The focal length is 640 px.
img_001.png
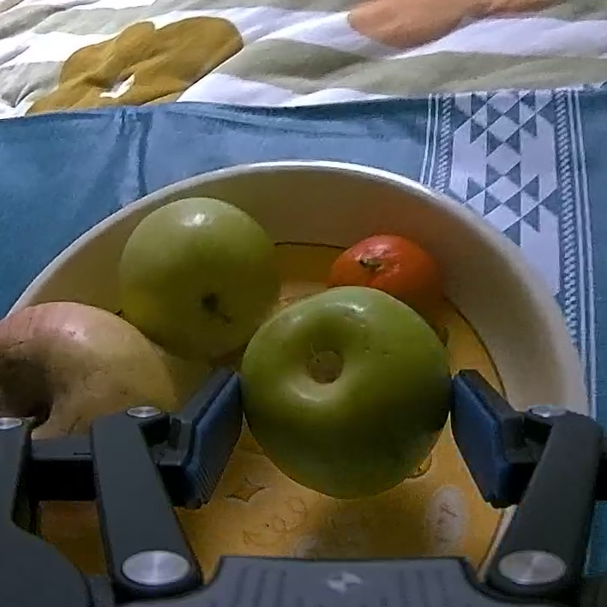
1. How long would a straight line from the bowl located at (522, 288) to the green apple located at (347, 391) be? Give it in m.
0.084
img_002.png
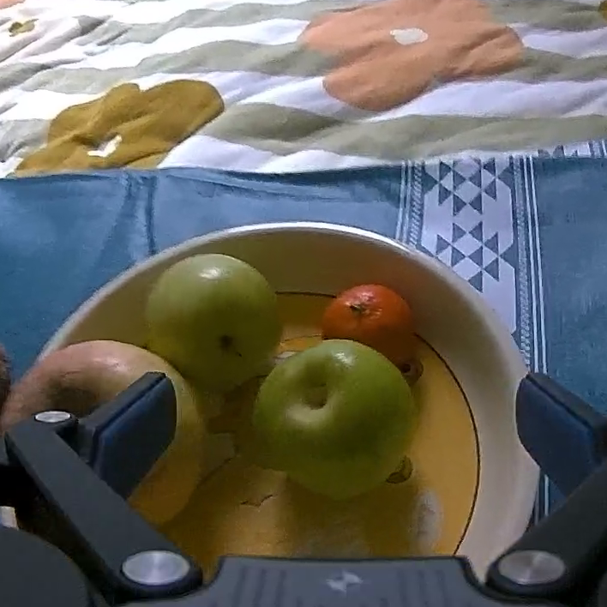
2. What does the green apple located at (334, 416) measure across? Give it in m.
0.054
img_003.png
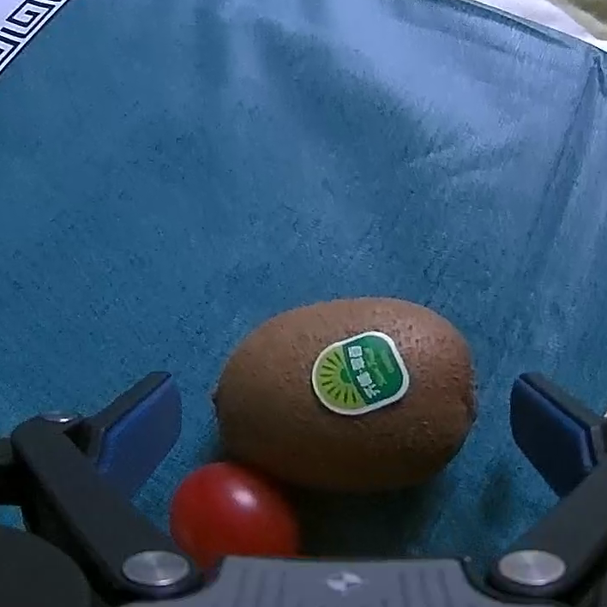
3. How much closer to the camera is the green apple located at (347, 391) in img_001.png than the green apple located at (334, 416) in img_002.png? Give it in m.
0.070
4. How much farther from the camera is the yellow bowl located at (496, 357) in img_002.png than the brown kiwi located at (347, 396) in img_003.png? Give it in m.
0.085
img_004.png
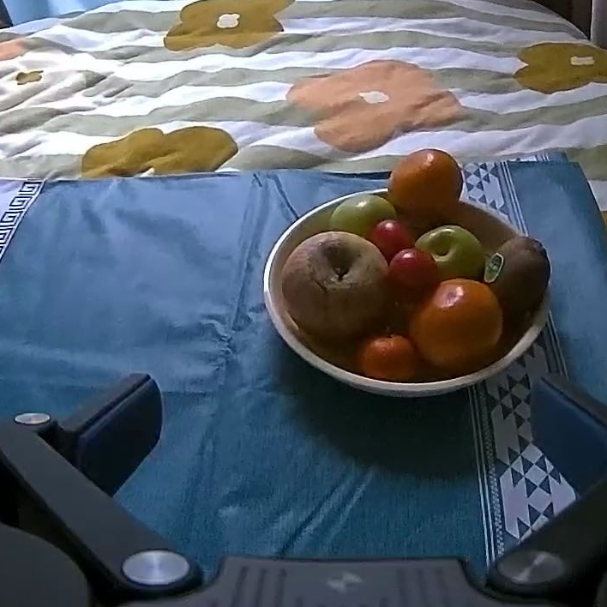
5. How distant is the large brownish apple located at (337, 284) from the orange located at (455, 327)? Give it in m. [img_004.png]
0.078
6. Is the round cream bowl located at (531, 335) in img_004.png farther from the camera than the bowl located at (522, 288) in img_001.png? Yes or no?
Yes.
